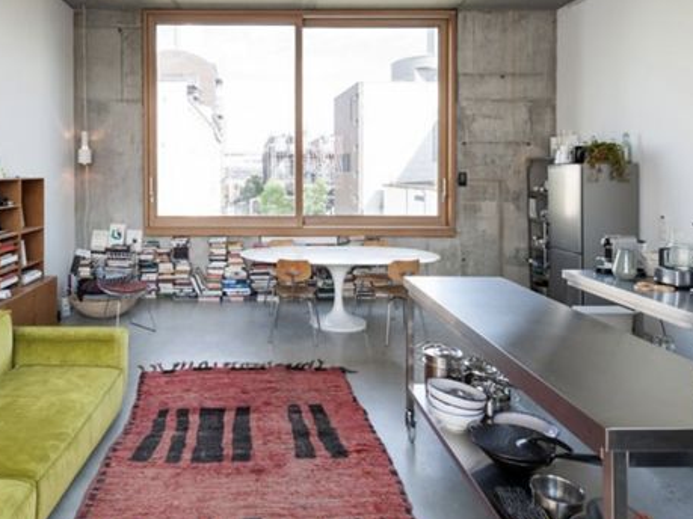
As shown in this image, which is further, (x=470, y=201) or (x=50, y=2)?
(x=470, y=201)

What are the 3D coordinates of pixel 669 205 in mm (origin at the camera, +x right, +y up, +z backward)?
(2880, 515, -5661)

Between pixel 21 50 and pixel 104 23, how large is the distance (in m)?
1.73

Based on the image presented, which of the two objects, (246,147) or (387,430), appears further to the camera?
(246,147)

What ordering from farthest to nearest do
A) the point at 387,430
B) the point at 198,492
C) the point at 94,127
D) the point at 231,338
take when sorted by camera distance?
the point at 94,127 → the point at 231,338 → the point at 387,430 → the point at 198,492

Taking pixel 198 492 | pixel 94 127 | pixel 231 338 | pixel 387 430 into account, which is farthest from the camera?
pixel 94 127

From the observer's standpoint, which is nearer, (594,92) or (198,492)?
(198,492)

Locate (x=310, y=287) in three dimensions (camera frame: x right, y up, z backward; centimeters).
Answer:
(-37, -25, -556)

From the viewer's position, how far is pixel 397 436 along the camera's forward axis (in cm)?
354

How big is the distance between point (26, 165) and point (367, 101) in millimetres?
4068

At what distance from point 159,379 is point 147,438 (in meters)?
0.99

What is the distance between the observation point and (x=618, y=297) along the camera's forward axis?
13.5 ft

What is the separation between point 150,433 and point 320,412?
1073mm

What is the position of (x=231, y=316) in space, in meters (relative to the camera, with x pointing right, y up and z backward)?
(-1.27, -0.61, -6.25)

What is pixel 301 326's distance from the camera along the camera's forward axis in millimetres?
5943

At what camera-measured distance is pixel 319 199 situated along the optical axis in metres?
7.29

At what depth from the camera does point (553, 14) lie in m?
7.33

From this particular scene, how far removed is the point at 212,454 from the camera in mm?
3171

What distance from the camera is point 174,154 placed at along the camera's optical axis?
6912 millimetres

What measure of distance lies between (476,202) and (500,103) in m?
1.28

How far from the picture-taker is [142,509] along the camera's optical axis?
2.61m

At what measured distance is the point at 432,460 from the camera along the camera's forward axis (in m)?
3.26

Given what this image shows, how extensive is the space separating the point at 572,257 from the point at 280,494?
440cm
